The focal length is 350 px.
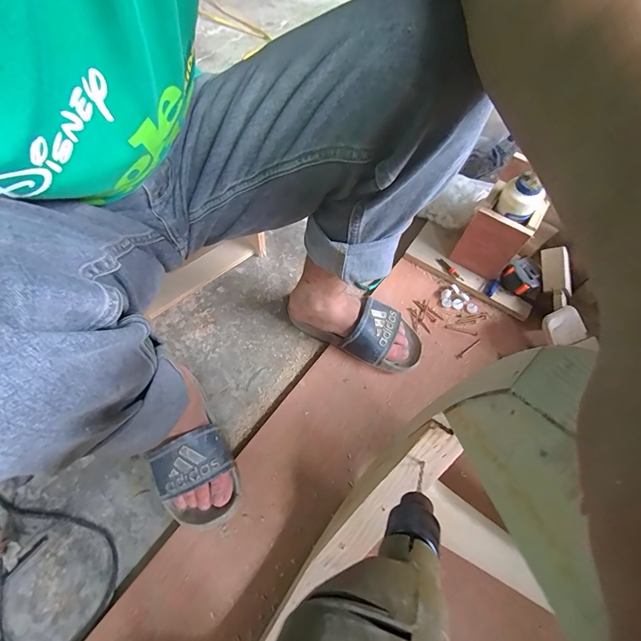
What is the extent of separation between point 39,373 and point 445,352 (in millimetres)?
592

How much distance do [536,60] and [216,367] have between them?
56.3cm

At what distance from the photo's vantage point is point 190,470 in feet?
1.52

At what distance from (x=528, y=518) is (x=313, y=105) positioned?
0.29m

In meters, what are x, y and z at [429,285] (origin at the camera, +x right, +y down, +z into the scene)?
(0.221, -0.071, 0.700)

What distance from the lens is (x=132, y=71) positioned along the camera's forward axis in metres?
0.20

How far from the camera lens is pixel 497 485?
17.5cm

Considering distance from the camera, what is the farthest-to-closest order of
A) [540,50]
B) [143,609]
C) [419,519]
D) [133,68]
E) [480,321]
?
1. [480,321]
2. [143,609]
3. [419,519]
4. [133,68]
5. [540,50]

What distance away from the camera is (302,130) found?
0.28 meters

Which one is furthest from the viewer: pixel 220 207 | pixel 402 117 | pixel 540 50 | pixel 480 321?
pixel 480 321

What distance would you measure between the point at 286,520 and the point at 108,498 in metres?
0.26

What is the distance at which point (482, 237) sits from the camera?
0.62 metres

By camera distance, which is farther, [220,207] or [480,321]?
[480,321]

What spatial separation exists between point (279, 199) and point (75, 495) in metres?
0.50

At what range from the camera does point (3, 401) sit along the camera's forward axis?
0.449ft

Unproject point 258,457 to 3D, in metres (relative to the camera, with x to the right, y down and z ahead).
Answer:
(-0.095, 0.208, 0.524)

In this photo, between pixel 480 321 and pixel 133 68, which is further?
pixel 480 321

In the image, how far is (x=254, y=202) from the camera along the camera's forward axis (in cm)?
36.7

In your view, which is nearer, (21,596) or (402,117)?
(402,117)

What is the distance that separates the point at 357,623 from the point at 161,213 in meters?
0.41

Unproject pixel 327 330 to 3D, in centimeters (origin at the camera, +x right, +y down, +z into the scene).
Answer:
(1.2, 1.8, 58.4)

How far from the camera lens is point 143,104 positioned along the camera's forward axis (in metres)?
0.21

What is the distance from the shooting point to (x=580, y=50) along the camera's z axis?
0.12 meters
